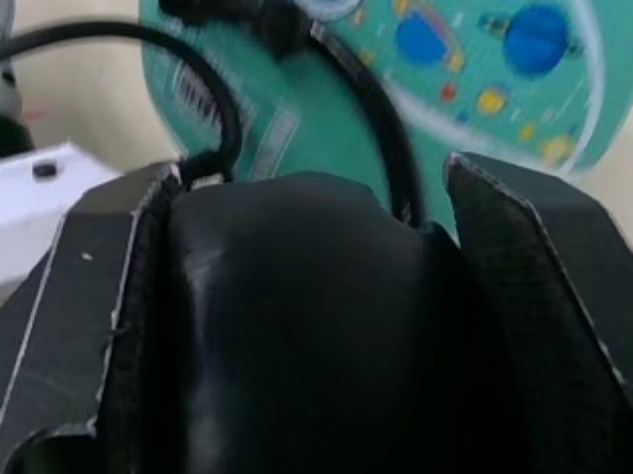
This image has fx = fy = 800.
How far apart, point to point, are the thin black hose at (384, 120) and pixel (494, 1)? 4.4 centimeters or so.
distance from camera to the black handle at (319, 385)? Maybe 7.4 centimeters.
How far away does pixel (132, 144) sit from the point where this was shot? Roughly 32.0 centimeters from the viewpoint.
